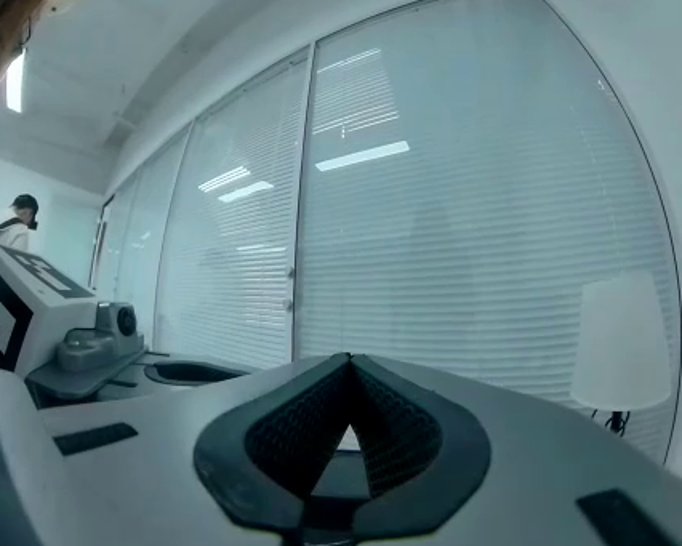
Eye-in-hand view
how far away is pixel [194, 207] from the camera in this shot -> 1215 mm
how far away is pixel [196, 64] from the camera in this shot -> 1810 mm
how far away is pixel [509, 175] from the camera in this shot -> 521 mm
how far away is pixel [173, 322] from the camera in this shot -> 1179 mm
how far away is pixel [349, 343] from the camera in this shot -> 695 mm
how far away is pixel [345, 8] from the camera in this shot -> 882 mm
